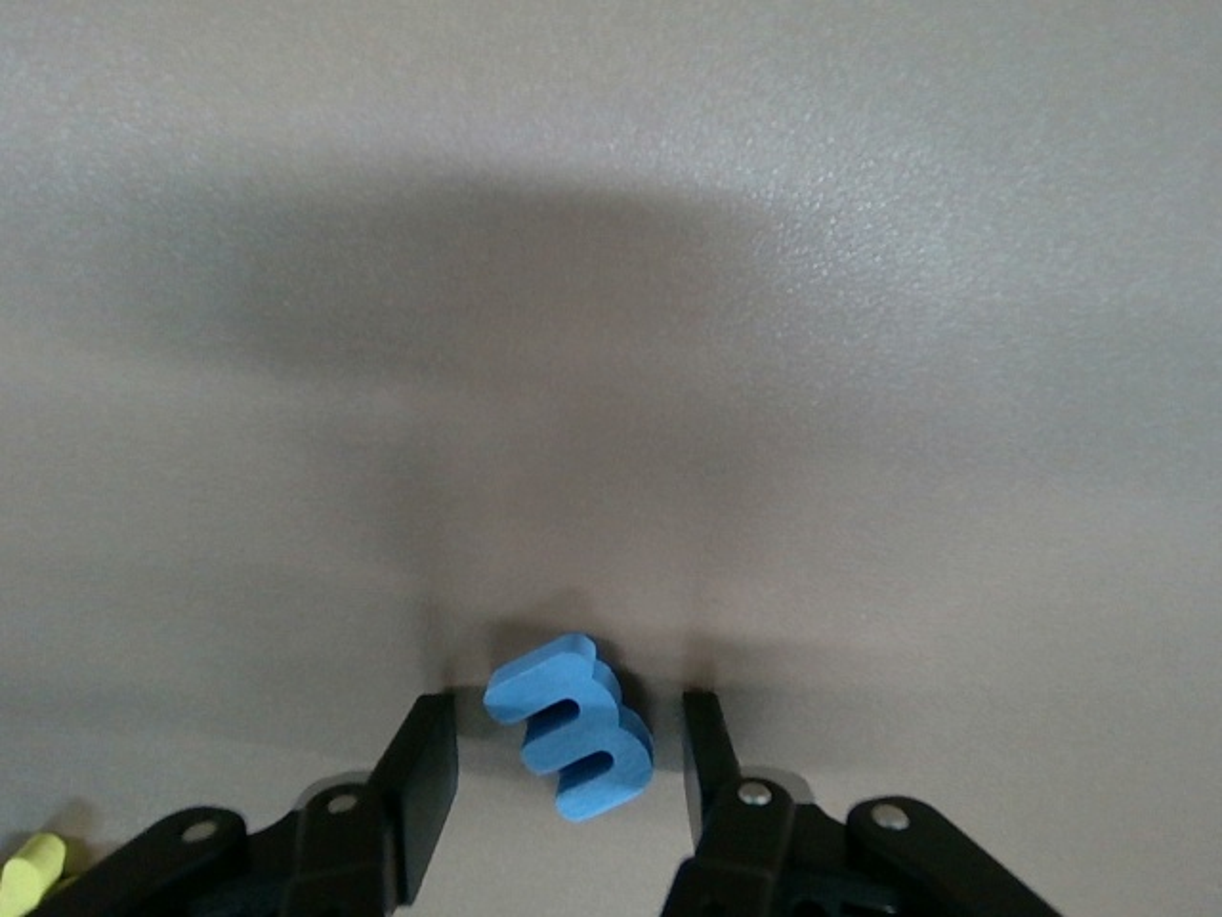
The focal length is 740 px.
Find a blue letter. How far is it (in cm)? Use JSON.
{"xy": [569, 726], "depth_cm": 14.6}
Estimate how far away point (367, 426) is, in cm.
14.0
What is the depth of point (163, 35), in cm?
12.3
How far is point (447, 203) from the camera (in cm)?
12.9
